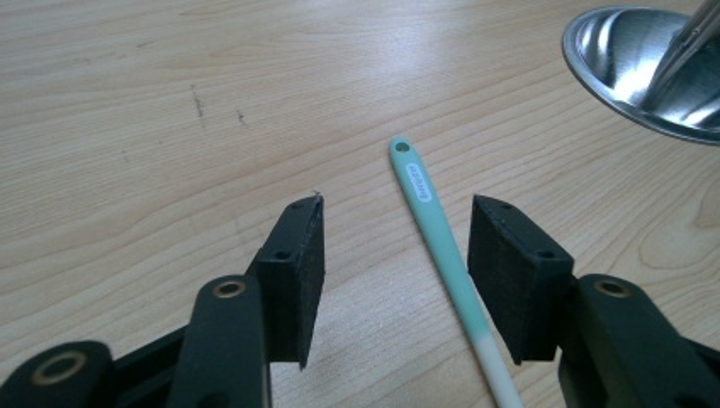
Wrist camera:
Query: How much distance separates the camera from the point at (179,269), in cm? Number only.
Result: 16.2
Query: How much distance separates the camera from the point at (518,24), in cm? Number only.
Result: 27.7
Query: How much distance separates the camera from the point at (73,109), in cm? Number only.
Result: 21.2
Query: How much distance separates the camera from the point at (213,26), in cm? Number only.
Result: 26.0
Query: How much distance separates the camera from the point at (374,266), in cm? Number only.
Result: 16.7
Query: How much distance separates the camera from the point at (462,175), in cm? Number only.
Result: 19.7
